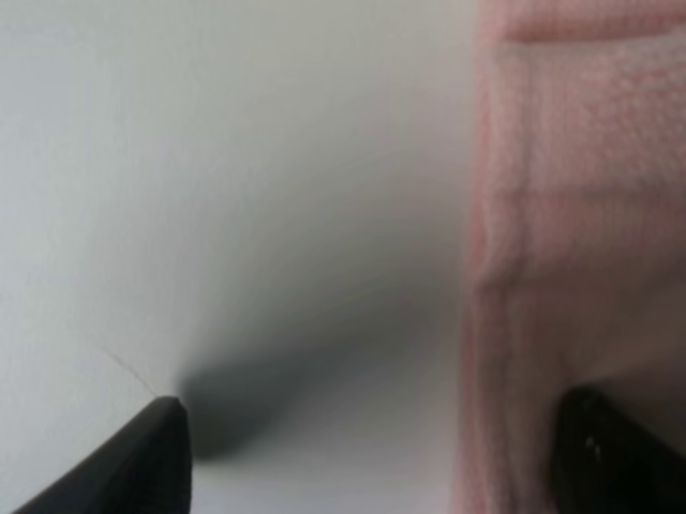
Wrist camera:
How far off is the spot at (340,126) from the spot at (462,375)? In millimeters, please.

53

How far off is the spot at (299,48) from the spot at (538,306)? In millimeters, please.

64

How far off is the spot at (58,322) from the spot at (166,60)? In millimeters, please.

56

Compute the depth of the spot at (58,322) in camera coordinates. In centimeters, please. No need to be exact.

13

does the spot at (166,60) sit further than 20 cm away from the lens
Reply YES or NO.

NO

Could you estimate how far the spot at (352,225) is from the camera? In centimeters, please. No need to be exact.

12

